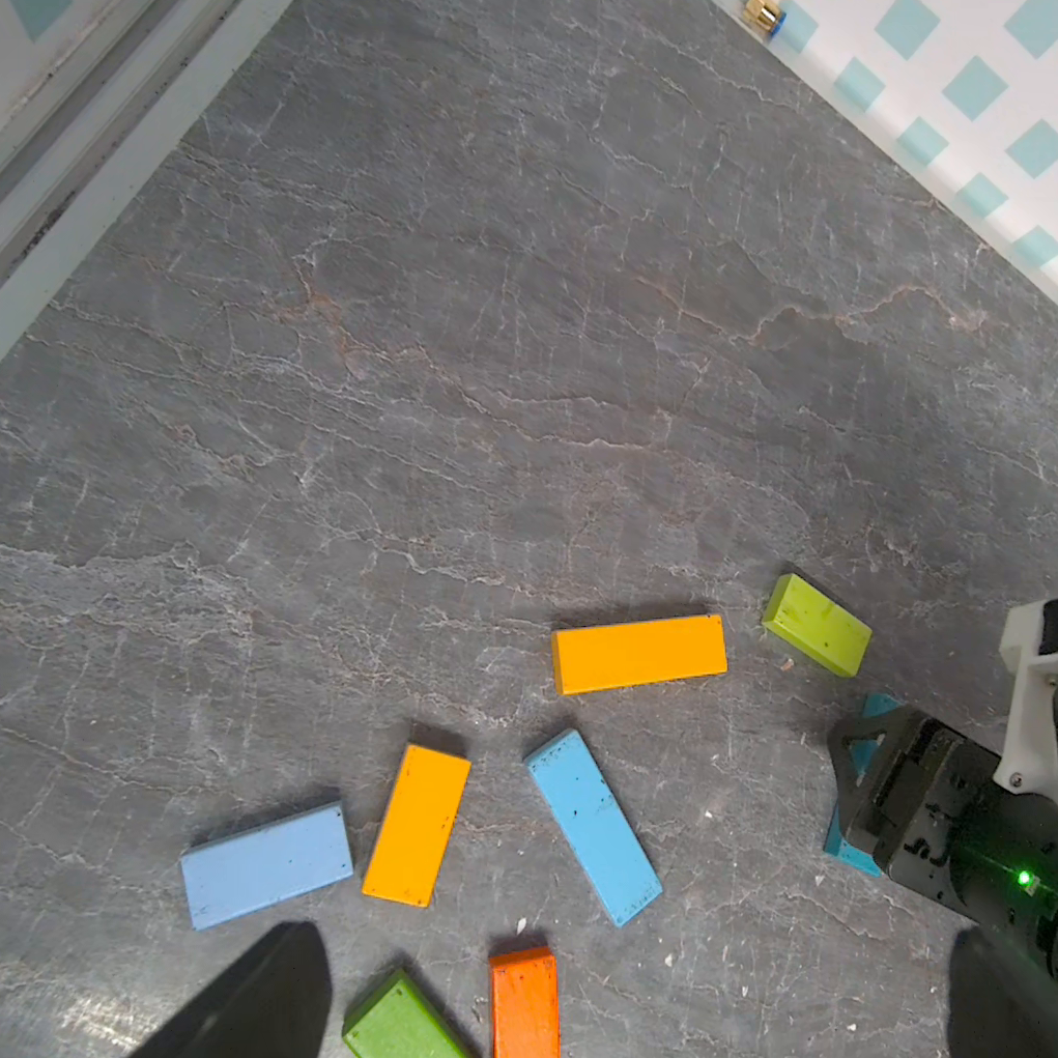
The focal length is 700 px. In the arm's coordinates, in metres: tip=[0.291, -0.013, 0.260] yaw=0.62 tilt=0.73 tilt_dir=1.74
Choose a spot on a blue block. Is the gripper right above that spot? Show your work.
Blue block: at (605, 844)
Going straight down, the gripper lands at: (444, 784)
Offset right in the image ≈ 0.075 m
Offset up in the image ≈ -0.029 m
Image right, in the arm's axes = (cos(yaw), sin(yaw)) = (cos(0.62), sin(0.62)) = (0.814, 0.581)
Image up, in the arm's axes = (-sin(yaw), cos(yaw)) = (-0.581, 0.814)
Move = offset right · image right + offset up · image up = 0.075 · (0.814, 0.581) + (-0.029) · (-0.581, 0.814) = (0.078, 0.020) m
Target = tip + move = (0.291, -0.013) + (0.078, 0.020) = (0.369, 0.007) m
Distance to move = √(0.078² + 0.020²) = 0.081 m
Lined up (within 0.02 m)? 0.081 ≥ 0.02, so no
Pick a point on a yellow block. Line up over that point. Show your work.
Yellow block: at (419, 822)
Going straight down, the gripper lands at: (444, 784)
Offset right in the image ≈ -0.010 m
Offset up in the image ≈ -0.015 m
Image right, in the arm's axes = (cos(yaw), sin(yaw)) = (cos(0.62), sin(0.62)) = (0.814, 0.581)
Image up, in the arm's axes = (-sin(yaw), cos(yaw)) = (-0.581, 0.814)
Move = offset right · image right + offset up · image up = -0.010 · (0.814, 0.581) + (-0.015) · (-0.581, 0.814) = (0.001, -0.018) m
Target = tip + move = (0.291, -0.013) + (0.001, -0.018) = (0.292, -0.031) m
Distance to move = √(0.001² + (-0.018)²) = 0.018 m
Lined up before moving (within 0.02 m)? 0.018 < 0.02, so yes
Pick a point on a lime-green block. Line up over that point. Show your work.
Lime-green block: at (405, 1047)
Going straight down, the gripper lands at: (444, 784)
Offset right in the image ≈ -0.013 m
Offset up in the image ≈ -0.100 m
Image right, in the arm's axes = (cos(yaw), sin(yaw)) = (cos(0.62), sin(0.62)) = (0.814, 0.581)
Image up, in the arm's axes = (-sin(yaw), cos(yaw)) = (-0.581, 0.814)
Move = offset right · image right + offset up · image up = -0.013 · (0.814, 0.581) + (-0.100) · (-0.581, 0.814) = (0.048, -0.089) m
Target = tip + move = (0.291, -0.013) + (0.048, -0.089) = (0.339, -0.102) m
Distance to move = √(0.048² + (-0.089)²) = 0.101 m
Lined up before moving (within 0.02 m)? 0.101 ≥ 0.02, so no
